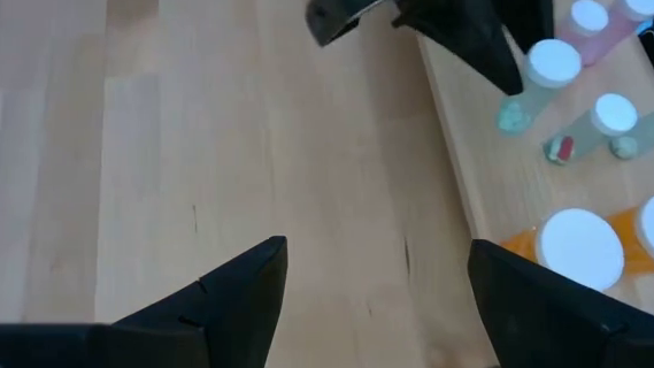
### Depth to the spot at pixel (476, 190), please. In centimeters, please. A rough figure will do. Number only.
27

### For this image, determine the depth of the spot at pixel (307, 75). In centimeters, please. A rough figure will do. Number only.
35

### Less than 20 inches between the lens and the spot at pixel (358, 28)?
Yes

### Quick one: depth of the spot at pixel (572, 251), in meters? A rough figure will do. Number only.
0.19

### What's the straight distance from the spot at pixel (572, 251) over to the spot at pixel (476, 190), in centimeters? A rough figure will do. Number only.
9

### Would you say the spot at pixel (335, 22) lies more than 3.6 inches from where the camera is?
Yes

